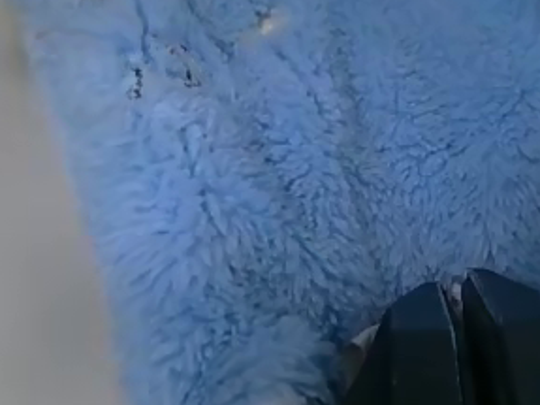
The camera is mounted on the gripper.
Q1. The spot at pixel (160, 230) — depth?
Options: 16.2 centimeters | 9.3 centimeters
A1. 9.3 centimeters

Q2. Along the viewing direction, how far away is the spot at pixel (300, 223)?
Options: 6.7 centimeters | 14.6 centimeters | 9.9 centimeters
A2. 9.9 centimeters

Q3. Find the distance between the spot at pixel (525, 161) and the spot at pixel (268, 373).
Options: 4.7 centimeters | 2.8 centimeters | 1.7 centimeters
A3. 4.7 centimeters

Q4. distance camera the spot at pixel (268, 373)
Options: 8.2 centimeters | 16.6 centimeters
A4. 8.2 centimeters

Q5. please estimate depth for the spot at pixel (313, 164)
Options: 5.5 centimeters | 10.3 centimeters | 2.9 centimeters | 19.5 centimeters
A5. 10.3 centimeters

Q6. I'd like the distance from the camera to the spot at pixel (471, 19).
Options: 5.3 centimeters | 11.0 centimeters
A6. 11.0 centimeters

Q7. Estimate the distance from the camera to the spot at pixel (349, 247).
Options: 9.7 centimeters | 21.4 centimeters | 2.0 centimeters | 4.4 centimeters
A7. 9.7 centimeters

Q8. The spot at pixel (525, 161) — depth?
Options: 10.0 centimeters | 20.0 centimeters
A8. 10.0 centimeters

